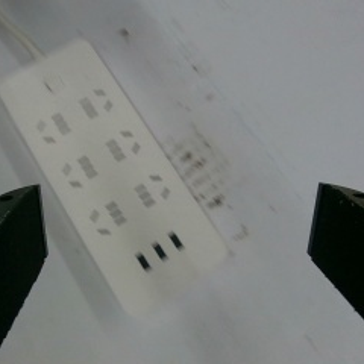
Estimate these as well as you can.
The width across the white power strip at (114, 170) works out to 8.4 cm.
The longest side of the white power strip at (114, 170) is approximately 21.0 cm.
